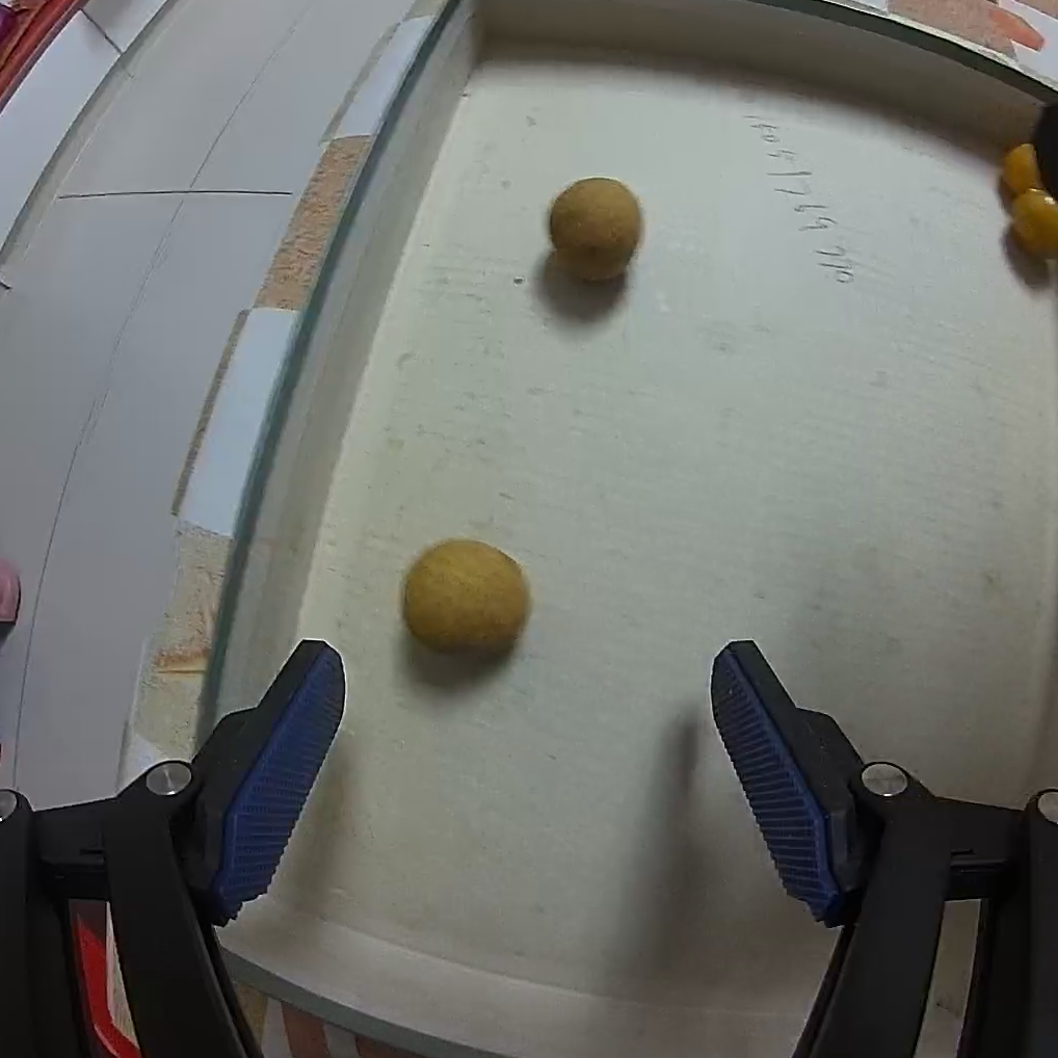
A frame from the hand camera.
In the real world, how wide is the tan round fruit near (466,596)?
2.6 cm
How far are the tan round fruit near (466,596) and the yellow cherry tomato near (1042,225) from each other?
19.5 cm
